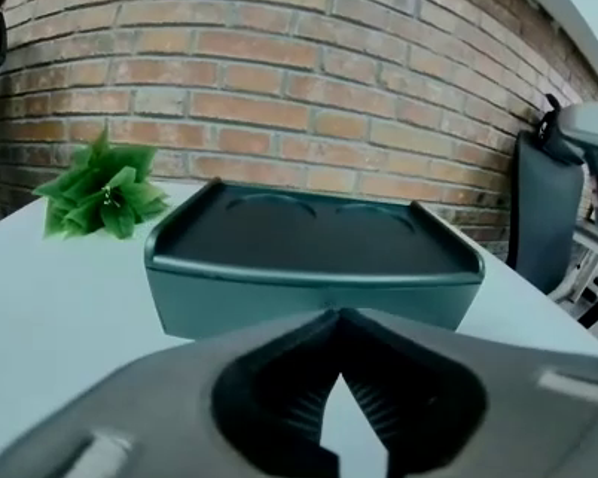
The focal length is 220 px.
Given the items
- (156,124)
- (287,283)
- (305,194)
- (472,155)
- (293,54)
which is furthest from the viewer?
(472,155)

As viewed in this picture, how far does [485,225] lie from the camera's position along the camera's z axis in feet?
1.867

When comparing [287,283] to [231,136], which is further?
[231,136]

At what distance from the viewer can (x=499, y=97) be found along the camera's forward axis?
367mm

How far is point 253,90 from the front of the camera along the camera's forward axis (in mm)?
359

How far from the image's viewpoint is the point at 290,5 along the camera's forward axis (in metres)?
0.280

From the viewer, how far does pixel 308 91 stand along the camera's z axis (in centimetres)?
36.5

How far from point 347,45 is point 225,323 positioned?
0.471 meters

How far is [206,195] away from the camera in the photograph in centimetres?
20.1

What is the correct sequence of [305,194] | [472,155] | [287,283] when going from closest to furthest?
[287,283], [305,194], [472,155]

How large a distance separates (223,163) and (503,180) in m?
0.771

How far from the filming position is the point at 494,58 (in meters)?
0.315

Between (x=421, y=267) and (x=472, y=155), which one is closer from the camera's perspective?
(x=421, y=267)

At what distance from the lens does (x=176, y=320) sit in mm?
151

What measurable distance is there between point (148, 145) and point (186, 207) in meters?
0.347

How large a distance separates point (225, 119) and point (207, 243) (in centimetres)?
32.8

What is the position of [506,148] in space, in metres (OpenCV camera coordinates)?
(0.591, -0.248, 0.440)

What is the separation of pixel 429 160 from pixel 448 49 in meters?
0.267

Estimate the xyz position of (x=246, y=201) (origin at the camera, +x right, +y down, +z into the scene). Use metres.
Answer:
(-0.053, -0.036, 0.224)

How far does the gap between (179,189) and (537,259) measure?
902mm

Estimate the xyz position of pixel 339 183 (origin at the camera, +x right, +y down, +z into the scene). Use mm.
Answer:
(86, -118, 464)

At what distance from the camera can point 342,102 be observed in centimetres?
37.8
